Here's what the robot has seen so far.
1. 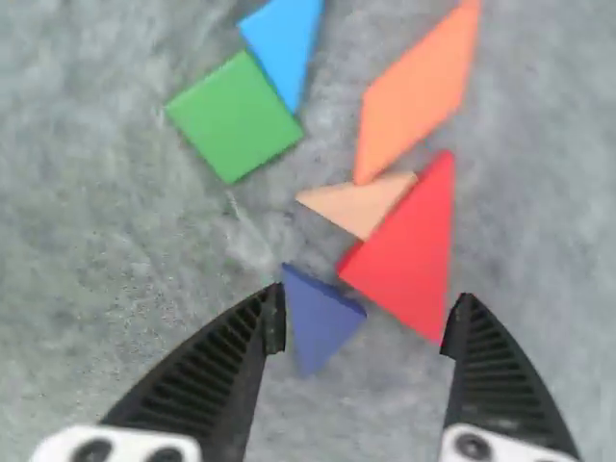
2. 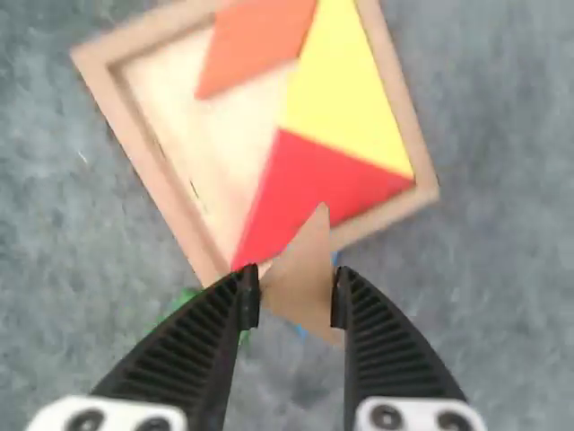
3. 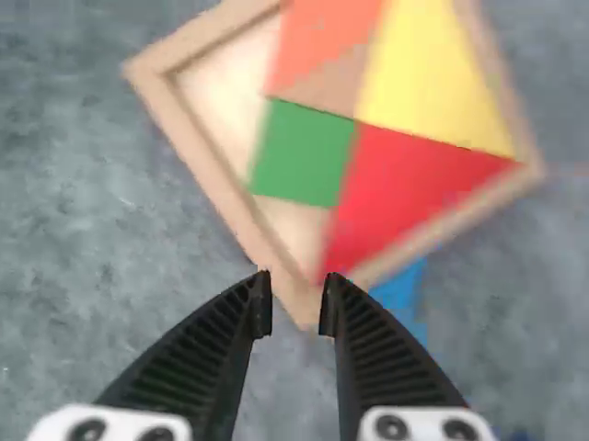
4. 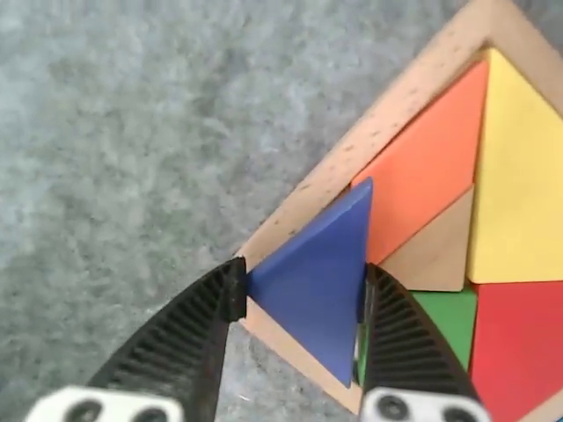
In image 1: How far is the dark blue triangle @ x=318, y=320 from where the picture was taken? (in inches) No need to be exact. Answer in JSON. {"result_in": 8}
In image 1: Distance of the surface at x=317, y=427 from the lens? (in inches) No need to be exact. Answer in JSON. {"result_in": 10}
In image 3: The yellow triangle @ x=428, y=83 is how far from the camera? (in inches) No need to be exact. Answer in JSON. {"result_in": 6}
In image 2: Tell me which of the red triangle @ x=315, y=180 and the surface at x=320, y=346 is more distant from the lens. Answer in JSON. {"result": "surface at x=320, y=346"}
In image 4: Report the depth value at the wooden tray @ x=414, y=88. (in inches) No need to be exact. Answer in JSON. {"result_in": 4}
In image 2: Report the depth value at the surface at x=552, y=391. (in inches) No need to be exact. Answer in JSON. {"result_in": 10}
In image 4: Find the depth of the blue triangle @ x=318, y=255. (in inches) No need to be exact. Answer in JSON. {"result_in": 5}
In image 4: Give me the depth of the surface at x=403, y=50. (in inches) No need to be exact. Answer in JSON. {"result_in": 5}
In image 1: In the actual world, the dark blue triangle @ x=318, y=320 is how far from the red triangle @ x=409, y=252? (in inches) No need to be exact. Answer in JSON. {"result_in": 2}
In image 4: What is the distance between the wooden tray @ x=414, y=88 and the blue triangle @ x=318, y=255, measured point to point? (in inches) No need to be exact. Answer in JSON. {"result_in": 2}
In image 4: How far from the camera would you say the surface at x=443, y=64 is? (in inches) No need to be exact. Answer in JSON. {"result_in": 4}
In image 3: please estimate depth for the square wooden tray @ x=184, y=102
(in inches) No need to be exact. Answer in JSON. {"result_in": 6}
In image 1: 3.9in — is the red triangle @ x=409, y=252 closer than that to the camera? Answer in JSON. {"result": false}
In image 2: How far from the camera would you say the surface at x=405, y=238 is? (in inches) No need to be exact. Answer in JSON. {"result_in": 8}
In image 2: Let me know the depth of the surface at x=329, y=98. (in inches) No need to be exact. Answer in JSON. {"result_in": 7}
